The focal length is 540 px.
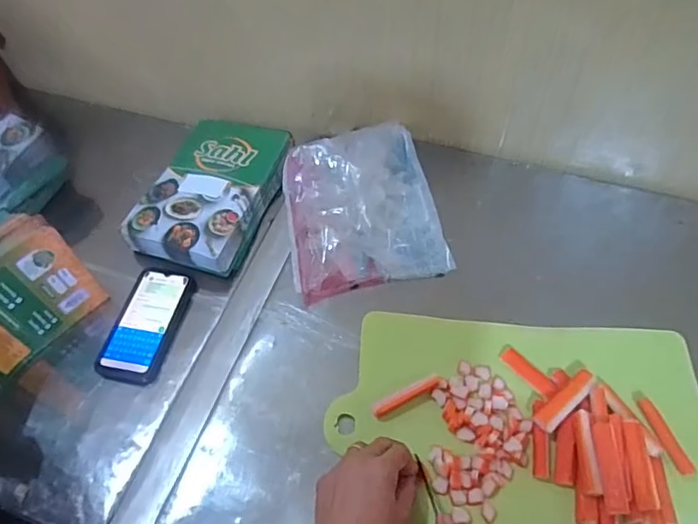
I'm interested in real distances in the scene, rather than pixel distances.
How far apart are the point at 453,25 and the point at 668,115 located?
26.5 cm

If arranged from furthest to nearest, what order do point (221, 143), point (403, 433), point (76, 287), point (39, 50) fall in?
1. point (39, 50)
2. point (221, 143)
3. point (76, 287)
4. point (403, 433)

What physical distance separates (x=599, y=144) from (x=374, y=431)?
1.436 feet

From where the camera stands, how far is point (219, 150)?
82.4 cm

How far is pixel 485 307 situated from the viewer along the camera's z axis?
78.6 centimetres

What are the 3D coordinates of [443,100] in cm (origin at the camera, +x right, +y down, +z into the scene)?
(12.4, -21.2, 70.7)

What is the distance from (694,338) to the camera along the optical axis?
0.60m

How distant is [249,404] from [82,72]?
2.459 ft

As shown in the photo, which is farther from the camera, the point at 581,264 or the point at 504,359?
the point at 581,264

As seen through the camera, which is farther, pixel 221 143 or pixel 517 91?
pixel 221 143

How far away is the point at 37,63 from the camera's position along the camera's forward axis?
3.223 ft

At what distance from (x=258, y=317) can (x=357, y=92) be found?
349 millimetres

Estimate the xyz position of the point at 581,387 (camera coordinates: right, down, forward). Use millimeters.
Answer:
(233, 126, 540)

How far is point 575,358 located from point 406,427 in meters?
0.20

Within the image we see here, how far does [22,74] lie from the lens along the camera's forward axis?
99.4 centimetres

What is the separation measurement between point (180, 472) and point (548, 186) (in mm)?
570

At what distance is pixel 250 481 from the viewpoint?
1.710ft

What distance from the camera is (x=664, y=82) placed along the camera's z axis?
0.59 metres

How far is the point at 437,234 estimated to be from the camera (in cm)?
66.4

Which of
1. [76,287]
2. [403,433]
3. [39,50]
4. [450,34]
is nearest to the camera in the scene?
[403,433]

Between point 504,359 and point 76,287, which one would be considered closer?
point 504,359

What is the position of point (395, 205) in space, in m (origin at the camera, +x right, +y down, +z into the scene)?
(0.059, -0.072, 0.682)

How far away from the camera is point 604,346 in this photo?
1.882 ft
